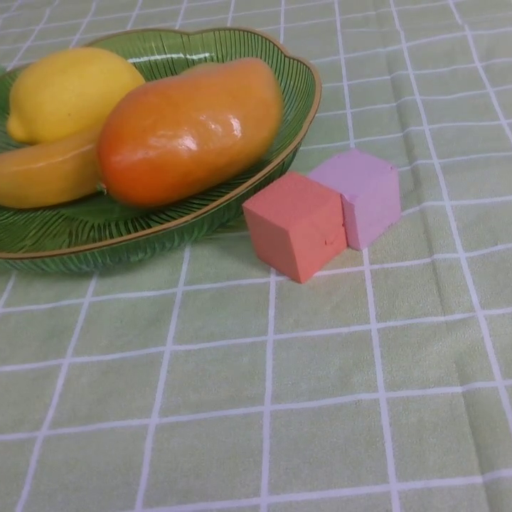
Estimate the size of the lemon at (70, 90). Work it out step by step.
Actual size ≈ 7.8 cm
Opposite edges: (9, 114), (133, 66)
Size in pixels = sqrt((133 - 9)^2 + (114 - 66)^2) = 133 px
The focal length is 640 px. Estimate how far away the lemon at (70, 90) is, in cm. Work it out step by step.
Depth = focal length * actual size / size in pixels = 640 * 7.8 / 133 = 37.5 cm
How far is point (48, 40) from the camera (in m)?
0.61
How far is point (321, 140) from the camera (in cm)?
42.1
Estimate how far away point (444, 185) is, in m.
0.36
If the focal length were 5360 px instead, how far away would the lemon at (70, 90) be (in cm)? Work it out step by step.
Depth = focal length * actual size / size in pixels = 5360 * 7.8 / 133 = 314.3 cm
